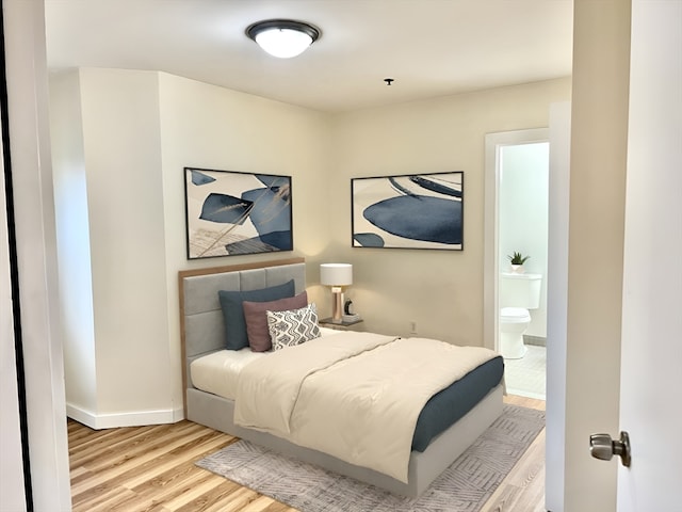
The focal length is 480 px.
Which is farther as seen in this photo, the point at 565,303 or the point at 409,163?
the point at 409,163

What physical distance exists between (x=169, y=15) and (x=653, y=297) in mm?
2610

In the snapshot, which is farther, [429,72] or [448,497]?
[429,72]

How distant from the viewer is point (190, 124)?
3.75 metres

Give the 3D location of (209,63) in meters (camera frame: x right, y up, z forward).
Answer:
(-0.91, 1.33, 3.34)

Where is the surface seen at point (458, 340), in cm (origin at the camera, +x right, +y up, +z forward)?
(110, -79, 452)

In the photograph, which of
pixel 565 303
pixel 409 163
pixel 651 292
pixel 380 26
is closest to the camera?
pixel 651 292

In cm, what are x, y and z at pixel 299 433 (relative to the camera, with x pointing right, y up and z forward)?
(-25, -106, 290)

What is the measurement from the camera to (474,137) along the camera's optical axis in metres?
4.30

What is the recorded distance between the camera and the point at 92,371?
3.57m

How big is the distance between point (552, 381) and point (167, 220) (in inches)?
110

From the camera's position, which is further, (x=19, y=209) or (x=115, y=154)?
(x=115, y=154)

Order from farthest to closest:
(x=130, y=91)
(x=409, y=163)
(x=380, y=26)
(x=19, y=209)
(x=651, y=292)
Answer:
(x=409, y=163) > (x=130, y=91) > (x=380, y=26) > (x=651, y=292) > (x=19, y=209)

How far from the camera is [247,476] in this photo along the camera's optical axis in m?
2.88

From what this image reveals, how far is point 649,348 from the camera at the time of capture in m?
0.78

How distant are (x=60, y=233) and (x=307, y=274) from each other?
2.26 metres

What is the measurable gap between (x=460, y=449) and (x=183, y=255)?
242 cm

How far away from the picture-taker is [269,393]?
304 centimetres

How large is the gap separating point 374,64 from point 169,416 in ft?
9.85

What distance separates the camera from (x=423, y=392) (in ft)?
8.91

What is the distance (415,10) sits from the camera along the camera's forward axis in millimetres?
2510

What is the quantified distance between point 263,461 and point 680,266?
2.91m

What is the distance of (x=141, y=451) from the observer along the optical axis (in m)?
3.22
